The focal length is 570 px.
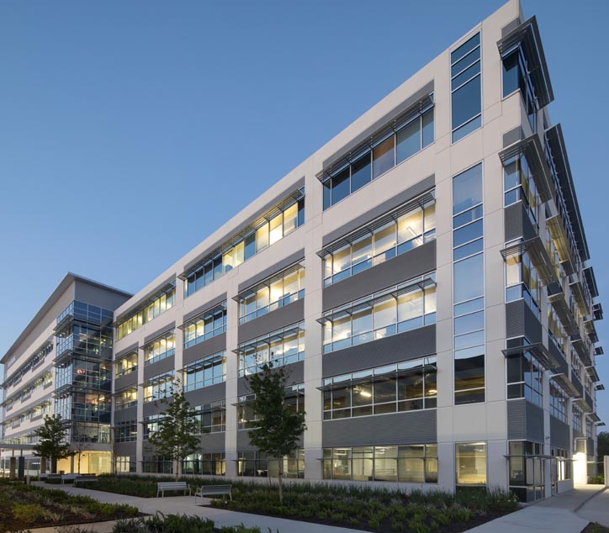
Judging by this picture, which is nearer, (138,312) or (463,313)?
(463,313)

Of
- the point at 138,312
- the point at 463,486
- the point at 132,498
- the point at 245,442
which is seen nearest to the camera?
the point at 463,486

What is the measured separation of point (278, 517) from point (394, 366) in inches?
410

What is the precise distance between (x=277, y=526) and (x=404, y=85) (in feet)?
69.1

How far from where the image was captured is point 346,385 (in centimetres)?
2856

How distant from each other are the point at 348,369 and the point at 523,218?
449 inches

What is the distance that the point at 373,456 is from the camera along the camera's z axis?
26.4 m

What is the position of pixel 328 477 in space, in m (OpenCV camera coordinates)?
(1.22, 10.77, 29.10)

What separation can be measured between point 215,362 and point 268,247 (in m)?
10.4

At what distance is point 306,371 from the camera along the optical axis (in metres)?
31.3

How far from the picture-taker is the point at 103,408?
60953mm

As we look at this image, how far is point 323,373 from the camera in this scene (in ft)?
98.6

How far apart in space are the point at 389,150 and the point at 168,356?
29.9m

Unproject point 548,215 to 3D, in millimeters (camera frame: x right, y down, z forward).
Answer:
(12372, -2589, 28867)

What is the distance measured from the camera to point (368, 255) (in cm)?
2842

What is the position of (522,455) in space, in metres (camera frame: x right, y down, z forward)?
(7.93, 6.86, 20.77)

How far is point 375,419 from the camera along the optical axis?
26429mm

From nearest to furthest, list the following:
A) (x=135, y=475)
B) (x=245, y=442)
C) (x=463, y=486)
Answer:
(x=463, y=486), (x=245, y=442), (x=135, y=475)

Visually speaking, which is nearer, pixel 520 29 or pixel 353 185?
pixel 520 29

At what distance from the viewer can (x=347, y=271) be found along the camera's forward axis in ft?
97.2

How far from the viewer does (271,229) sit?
122ft

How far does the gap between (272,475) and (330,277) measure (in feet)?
40.9

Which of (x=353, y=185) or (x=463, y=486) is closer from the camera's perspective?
(x=463, y=486)
